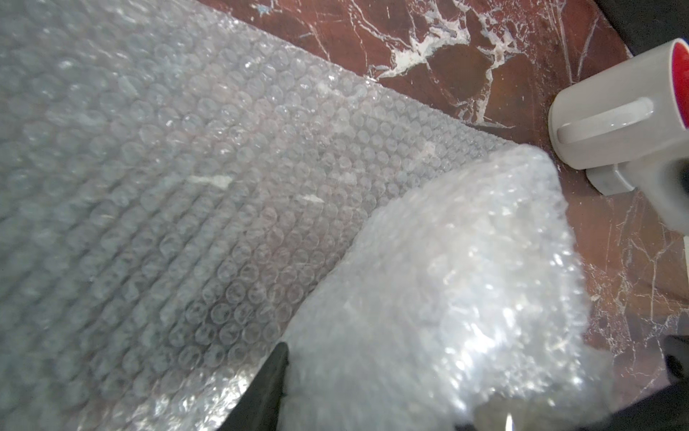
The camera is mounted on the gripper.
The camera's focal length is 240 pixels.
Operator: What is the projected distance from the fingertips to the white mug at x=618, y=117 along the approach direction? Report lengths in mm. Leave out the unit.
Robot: 136
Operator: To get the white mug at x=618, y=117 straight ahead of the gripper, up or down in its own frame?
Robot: up
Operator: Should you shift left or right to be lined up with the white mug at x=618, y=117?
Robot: right
